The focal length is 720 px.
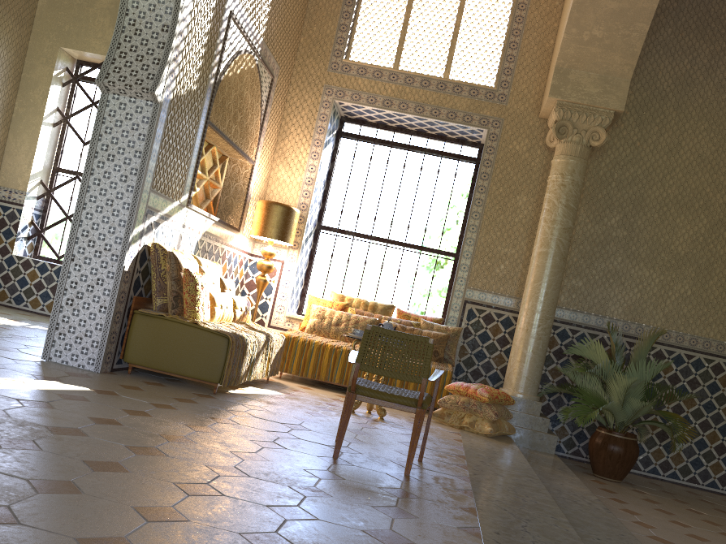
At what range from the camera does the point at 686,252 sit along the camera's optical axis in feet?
40.3

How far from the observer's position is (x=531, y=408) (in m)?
11.4

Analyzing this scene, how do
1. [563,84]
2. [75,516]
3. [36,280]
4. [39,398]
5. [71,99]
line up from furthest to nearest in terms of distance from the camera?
[71,99], [36,280], [563,84], [39,398], [75,516]

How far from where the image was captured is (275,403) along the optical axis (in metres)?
8.65

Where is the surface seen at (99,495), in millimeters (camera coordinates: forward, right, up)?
(3858, -1428, -1212)

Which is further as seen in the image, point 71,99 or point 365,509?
point 71,99

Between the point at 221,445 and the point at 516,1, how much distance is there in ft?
33.7

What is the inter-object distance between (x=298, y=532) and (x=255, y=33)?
8.65 metres

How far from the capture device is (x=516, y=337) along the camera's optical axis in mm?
11724

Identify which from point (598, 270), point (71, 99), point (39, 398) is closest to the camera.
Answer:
point (39, 398)

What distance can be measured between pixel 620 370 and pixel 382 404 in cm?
620

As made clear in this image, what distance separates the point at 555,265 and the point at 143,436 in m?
7.91

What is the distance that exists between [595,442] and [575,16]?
6.52 metres

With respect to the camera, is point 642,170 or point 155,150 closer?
point 155,150

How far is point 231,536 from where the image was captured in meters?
3.65

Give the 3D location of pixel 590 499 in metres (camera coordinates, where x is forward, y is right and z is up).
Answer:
(7.86, 2.54, -2.54)

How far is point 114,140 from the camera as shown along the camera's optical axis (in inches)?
324

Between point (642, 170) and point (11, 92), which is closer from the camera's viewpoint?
point (642, 170)

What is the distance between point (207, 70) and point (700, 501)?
30.9 ft

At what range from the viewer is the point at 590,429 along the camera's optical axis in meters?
12.2

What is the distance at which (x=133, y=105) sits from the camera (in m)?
8.25

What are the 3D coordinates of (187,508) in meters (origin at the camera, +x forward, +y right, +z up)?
(3.96, -0.98, -1.32)

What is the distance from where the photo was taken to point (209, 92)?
964 cm
